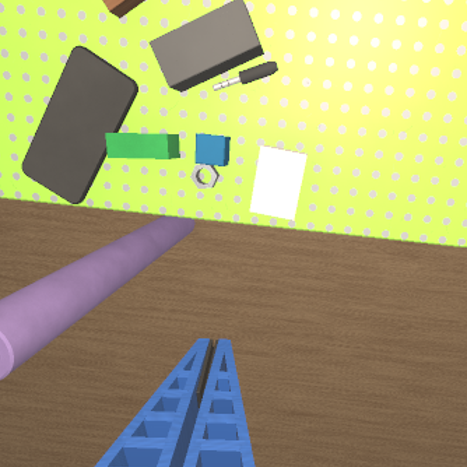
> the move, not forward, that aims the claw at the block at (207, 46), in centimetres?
5.2 cm left and 7.8 cm up.
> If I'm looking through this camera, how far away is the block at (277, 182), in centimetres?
Its depth is about 37.3 cm.
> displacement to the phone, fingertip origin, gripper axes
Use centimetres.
Go 20.2 cm left, 0.3 cm up and 33.0 cm forward.
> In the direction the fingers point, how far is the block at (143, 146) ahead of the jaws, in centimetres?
About 29.3 cm along the axis.
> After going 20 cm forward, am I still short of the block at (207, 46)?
Yes.
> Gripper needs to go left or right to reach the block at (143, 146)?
Easy: left.
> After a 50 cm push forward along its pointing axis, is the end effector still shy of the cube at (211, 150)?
No.
